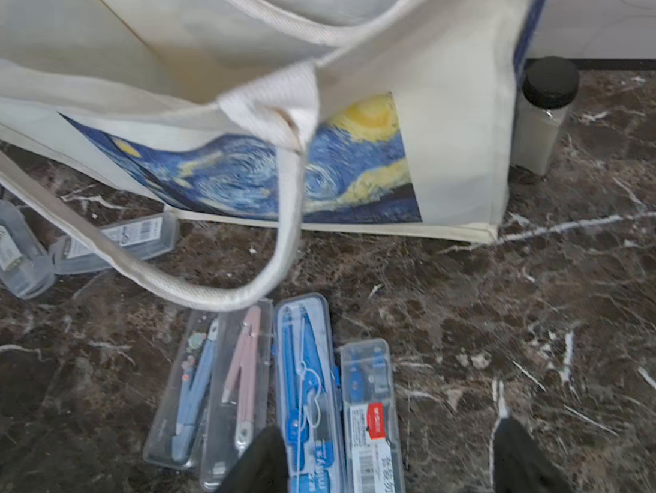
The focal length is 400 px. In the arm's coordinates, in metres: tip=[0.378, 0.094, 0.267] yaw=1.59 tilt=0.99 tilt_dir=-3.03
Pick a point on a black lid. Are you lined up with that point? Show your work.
Black lid: pixel (550, 80)
Going straight down, the gripper lands at: (433, 454)
Error right in the image ≈ 0.110 m
Error up in the image ≈ 0.243 m
Image right, in the arm's axes = (cos(yaw), sin(yaw)) = (cos(1.59), sin(1.59)) = (-0.019, 1.000)
Image up, in the arm's axes = (-sin(yaw), cos(yaw)) = (-1.000, -0.019)
Move = error right * image right + error up * image up = 0.110 * (-0.019, 1.000) + 0.243 * (-1.000, -0.019) = (-0.245, 0.105) m
Target = tip + move = (0.378, 0.094) + (-0.245, 0.105) = (0.133, 0.199) m
Distance to move = sqrt((-0.245)^2 + 0.105^2) = 0.267 m
Lined up (within 0.02 m)? 0.267 >= 0.02, so no
